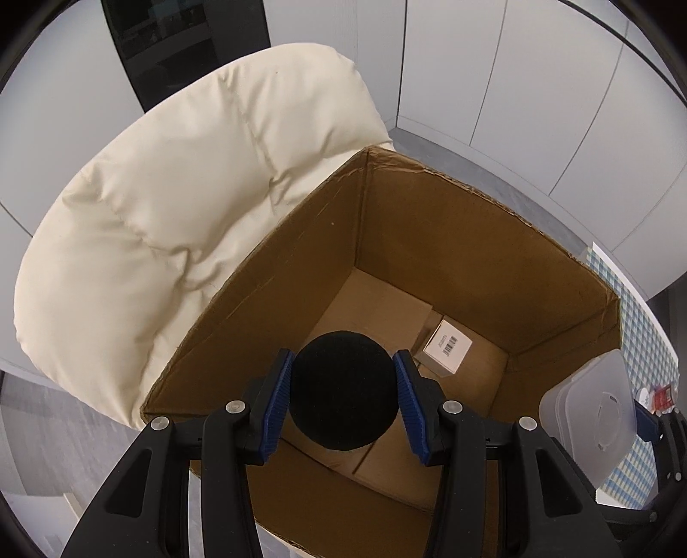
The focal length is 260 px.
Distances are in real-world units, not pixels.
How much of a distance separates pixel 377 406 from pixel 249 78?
322 mm

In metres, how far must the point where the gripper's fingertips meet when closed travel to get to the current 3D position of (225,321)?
0.09

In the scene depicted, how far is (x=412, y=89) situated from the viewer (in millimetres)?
1000

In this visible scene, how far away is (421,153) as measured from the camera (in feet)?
3.81

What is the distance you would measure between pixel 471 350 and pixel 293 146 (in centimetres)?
36.3

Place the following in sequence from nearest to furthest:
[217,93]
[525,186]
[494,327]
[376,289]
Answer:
[217,93] → [494,327] → [376,289] → [525,186]

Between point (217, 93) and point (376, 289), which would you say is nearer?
point (217, 93)

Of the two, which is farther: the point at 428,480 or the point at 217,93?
the point at 428,480

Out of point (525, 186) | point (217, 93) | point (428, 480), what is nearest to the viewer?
point (217, 93)

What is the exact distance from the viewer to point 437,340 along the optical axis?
1.001 feet

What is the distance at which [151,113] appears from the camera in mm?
163

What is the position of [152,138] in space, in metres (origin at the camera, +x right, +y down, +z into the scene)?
(-0.177, -0.143, 0.168)

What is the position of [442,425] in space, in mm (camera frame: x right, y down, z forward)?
(32, 42, 71)

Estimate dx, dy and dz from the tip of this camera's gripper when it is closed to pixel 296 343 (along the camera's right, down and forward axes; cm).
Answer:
(-5.8, 3.1, 19.7)

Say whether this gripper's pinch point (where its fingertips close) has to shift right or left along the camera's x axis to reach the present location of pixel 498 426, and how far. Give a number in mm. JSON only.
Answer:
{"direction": "right", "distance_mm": 51}

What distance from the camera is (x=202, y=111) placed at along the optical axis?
19.2 centimetres

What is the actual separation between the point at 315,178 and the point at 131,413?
34.6 cm

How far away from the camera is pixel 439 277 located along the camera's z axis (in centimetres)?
31.1

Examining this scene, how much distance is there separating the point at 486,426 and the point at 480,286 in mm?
245

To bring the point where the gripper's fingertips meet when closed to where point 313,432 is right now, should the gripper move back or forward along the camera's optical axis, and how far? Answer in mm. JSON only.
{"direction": "back", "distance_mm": 24}

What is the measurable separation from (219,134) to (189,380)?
0.23m

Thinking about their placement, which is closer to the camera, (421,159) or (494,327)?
(494,327)

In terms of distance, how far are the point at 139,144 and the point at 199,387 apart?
0.22 metres

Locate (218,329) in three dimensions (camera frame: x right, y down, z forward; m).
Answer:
(-0.082, 0.025, 0.161)

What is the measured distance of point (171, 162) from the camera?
0.19m

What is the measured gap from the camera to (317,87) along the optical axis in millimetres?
242

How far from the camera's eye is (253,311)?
0.20m
